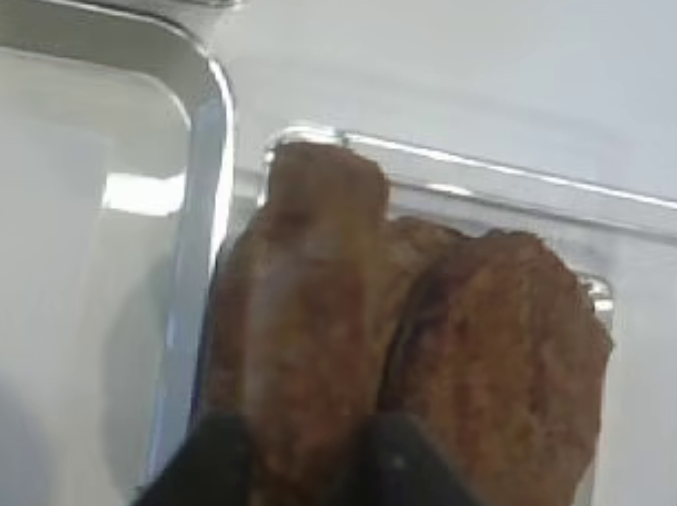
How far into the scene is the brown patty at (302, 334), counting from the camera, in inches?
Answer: About 4.3 in.
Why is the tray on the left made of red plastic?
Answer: It isn't red plastic; the tray on the left is shiny and silver, like metal.
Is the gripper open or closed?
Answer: The gripper is partly open, with a brown piece between its fingers.
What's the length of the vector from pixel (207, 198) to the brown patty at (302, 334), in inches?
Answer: About 8.4 in.
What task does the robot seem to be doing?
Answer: Picking up pieces of browned food
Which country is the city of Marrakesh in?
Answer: Marrakesh is in Morocco.
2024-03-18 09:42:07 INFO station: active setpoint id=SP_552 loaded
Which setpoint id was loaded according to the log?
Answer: SP_552
